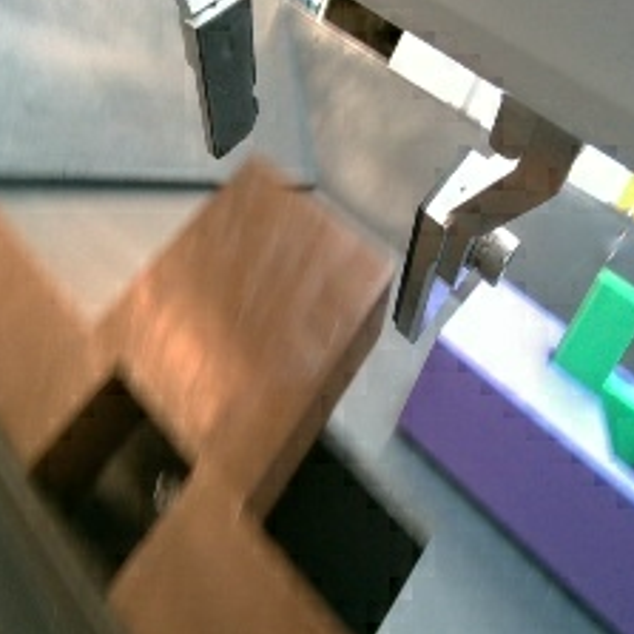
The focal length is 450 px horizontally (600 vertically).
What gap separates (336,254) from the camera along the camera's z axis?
0.463ft

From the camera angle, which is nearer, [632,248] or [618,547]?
[618,547]

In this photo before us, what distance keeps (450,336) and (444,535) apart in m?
0.080

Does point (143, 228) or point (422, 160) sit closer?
point (143, 228)

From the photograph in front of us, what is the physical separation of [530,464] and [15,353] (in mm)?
235

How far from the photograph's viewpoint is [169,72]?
37.8 centimetres

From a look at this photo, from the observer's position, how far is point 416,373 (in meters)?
0.344

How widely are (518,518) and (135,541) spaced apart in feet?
0.651

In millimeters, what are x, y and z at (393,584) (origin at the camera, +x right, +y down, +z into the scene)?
(24, 63, 143)

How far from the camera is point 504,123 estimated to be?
9.4cm

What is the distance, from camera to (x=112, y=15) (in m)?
0.333

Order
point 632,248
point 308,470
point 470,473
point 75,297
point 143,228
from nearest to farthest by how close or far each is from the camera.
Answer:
point 308,470 < point 75,297 < point 470,473 < point 143,228 < point 632,248

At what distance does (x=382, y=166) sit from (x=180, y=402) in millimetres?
489

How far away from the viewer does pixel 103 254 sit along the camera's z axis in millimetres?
253

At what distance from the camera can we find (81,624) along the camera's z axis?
87mm

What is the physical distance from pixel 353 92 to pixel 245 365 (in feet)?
1.680

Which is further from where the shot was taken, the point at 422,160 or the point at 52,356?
the point at 422,160

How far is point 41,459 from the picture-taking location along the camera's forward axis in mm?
111

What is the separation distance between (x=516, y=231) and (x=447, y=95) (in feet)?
0.582

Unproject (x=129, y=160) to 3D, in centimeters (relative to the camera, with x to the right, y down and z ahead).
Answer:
(-14.2, -8.9, 32.5)

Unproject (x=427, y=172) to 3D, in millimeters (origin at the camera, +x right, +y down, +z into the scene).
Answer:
(134, -132, 544)

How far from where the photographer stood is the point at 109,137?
312 mm

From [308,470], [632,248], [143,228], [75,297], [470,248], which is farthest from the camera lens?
[632,248]
